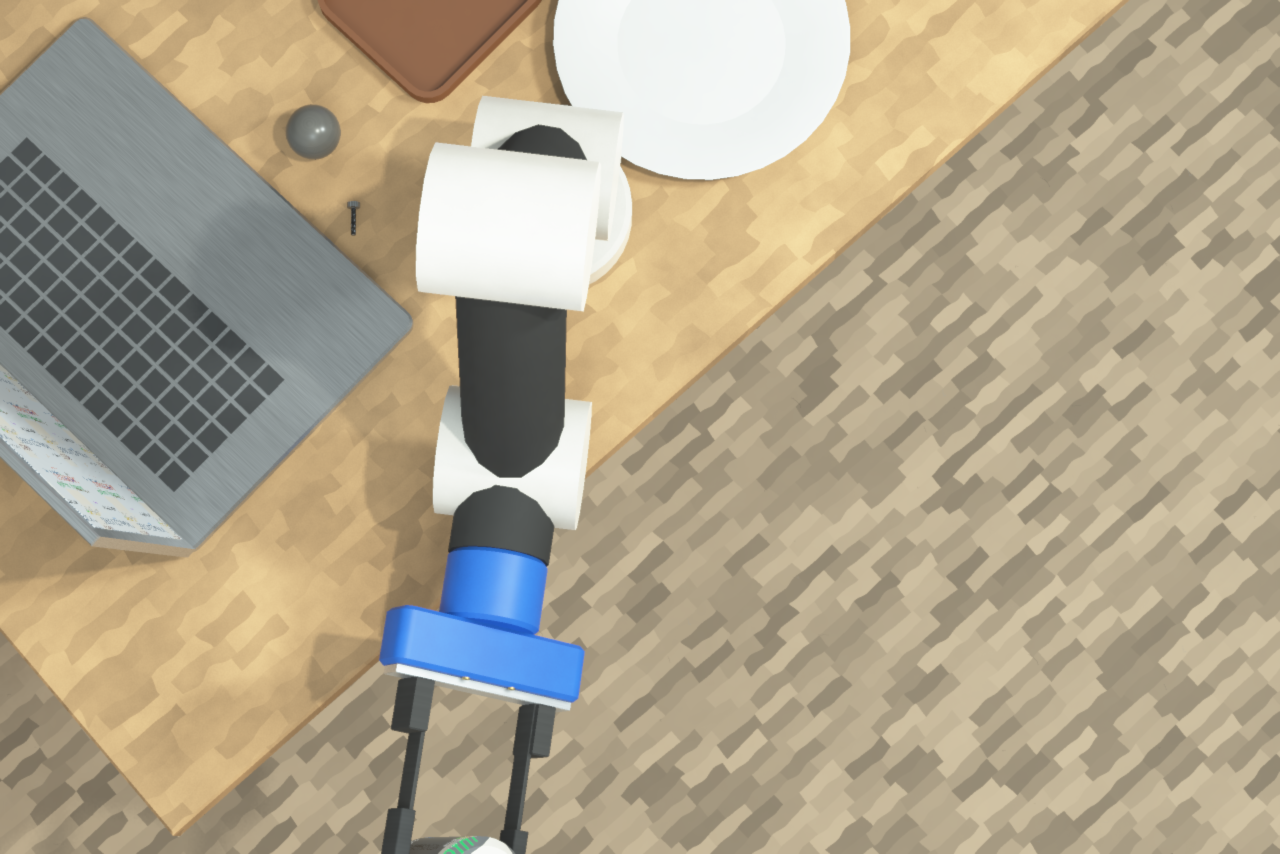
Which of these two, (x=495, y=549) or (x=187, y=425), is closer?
(x=495, y=549)

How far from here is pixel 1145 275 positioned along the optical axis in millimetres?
2538

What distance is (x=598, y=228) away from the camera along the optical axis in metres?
1.514

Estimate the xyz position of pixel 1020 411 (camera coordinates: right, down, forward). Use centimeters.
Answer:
(41.9, -1.7, 251.0)

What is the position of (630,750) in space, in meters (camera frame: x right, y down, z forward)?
(-0.010, 0.347, 2.443)

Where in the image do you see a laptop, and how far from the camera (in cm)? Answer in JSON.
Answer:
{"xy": [159, 306], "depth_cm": 163.1}

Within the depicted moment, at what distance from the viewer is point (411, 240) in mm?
1653

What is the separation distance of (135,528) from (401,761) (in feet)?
3.251

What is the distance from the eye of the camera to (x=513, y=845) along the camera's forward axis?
4.829 ft

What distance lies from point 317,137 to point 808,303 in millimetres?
998

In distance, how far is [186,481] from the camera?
1609mm

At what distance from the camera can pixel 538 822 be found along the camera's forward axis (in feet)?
7.969

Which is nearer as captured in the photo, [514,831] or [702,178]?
[514,831]

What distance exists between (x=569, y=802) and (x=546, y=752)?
95.9 cm

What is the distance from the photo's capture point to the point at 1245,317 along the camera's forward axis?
99.59 inches

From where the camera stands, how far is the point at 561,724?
2448mm

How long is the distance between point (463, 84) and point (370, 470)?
0.966ft

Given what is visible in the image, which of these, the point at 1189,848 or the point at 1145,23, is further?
the point at 1145,23
